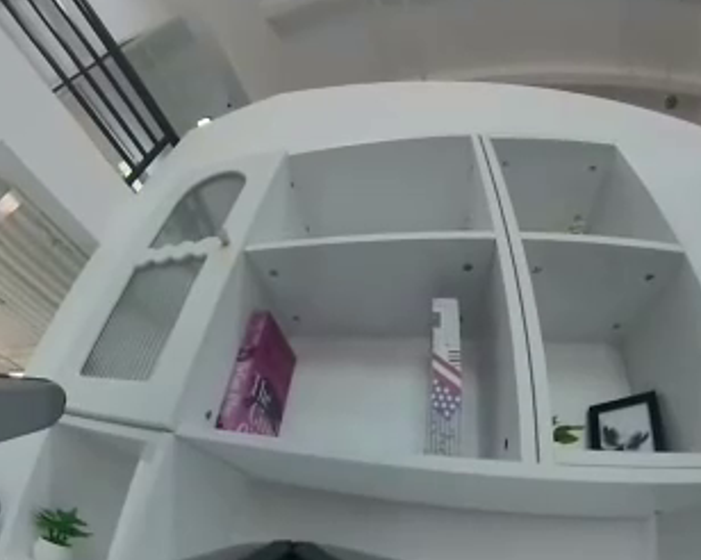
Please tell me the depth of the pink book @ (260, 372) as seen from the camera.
0.53m

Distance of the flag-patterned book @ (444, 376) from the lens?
0.42m

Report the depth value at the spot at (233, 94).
3.50m

